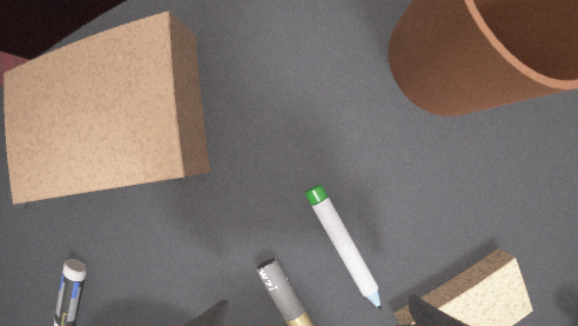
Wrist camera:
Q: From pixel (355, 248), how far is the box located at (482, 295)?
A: roughly 0.085 m
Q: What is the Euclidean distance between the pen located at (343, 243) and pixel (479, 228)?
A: roughly 0.092 m
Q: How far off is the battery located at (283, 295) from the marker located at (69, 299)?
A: roughly 0.158 m
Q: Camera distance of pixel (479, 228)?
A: roughly 0.197 m
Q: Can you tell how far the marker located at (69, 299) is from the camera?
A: roughly 0.203 m
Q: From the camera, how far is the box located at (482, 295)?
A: roughly 0.175 m
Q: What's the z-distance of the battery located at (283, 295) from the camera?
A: roughly 0.193 m
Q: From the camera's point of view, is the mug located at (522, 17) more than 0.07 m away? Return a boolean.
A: true
